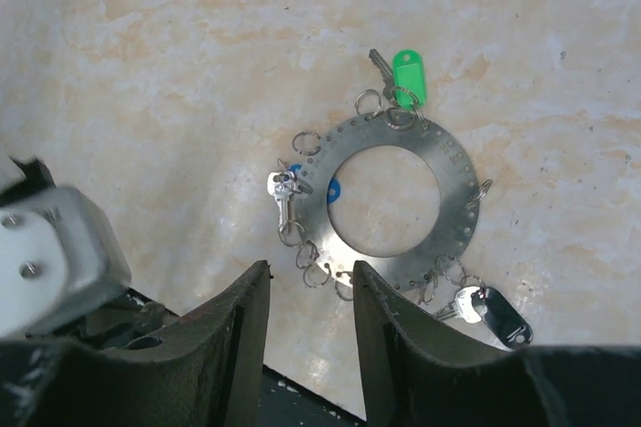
Question: Relative to my gripper, is the silver key seen at (x=375, y=57) on the left or the right?
Answer: right

Question: How far to the left or right of where the gripper is pointing is the green tag? I need it in centimetres. Use signs: + is right.
Answer: 7.0

Question: Say the depth of the silver key seen at (x=375, y=57). I need it in centimetres.
Answer: 30.5

Question: Estimate how much forward motion is left before the fingertips come level with the green tag. I need it in centimetres.
Answer: 20.1

